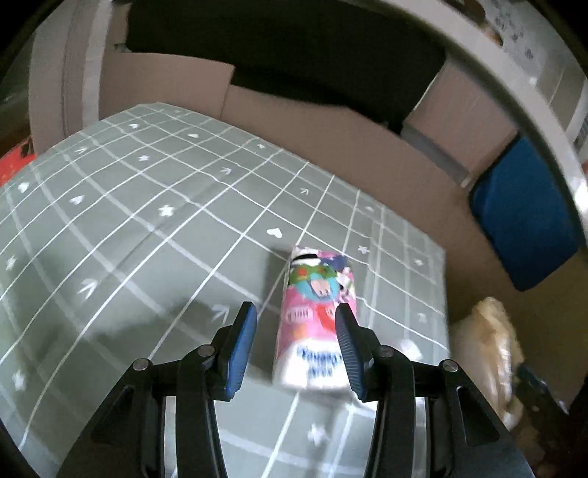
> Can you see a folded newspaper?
No.
